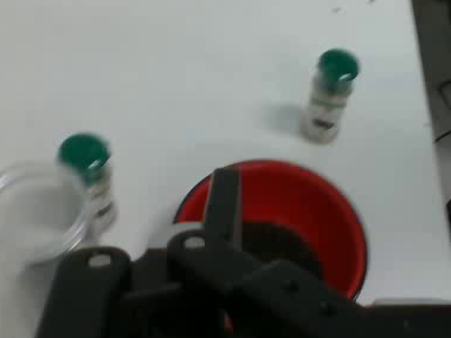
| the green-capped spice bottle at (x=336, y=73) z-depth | 61.5cm. |
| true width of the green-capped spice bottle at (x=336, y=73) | 3.3cm. |
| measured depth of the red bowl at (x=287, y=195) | 61.2cm. |
